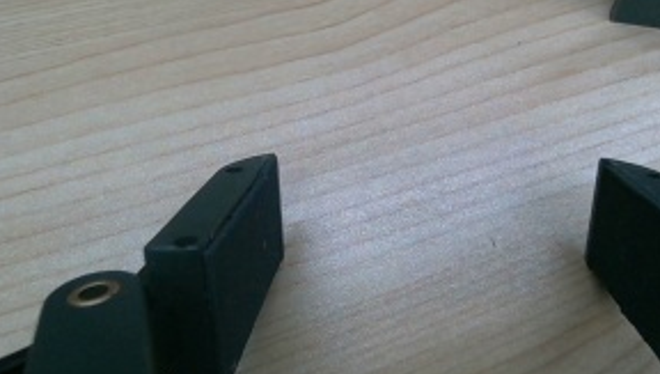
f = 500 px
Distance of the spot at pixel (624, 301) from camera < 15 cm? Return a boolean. true
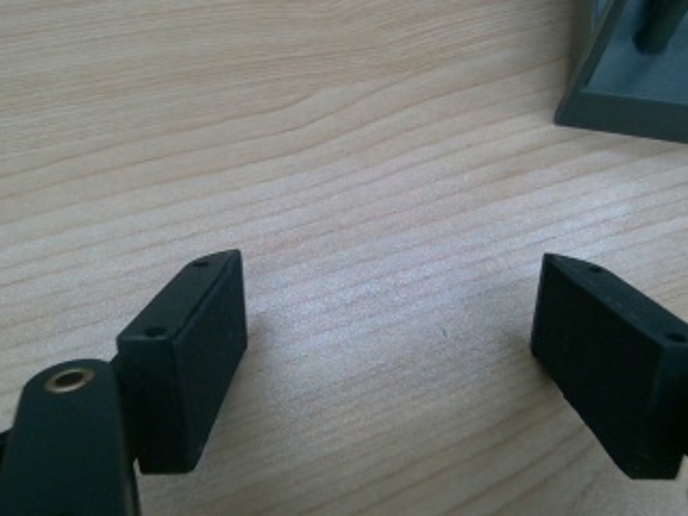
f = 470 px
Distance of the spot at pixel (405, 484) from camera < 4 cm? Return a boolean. false
